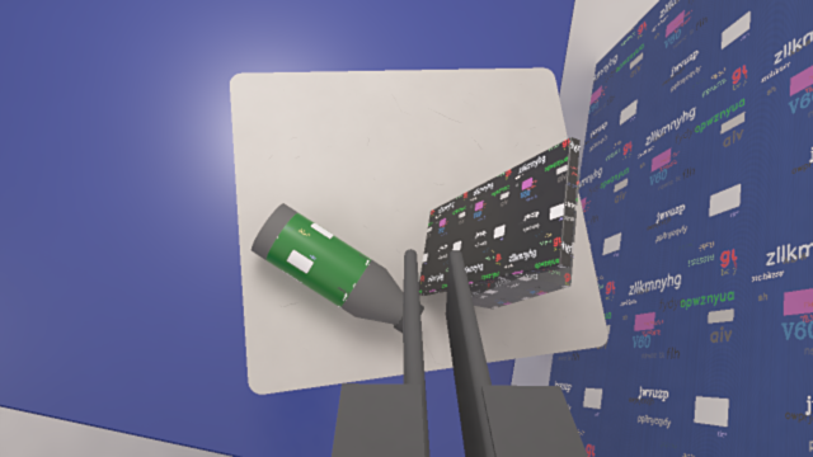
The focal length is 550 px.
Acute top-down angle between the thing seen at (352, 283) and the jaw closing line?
30 deg
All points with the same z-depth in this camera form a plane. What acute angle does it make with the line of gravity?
72 deg
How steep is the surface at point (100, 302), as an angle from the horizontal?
0 deg
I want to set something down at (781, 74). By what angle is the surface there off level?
90 deg
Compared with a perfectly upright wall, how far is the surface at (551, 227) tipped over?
12 deg
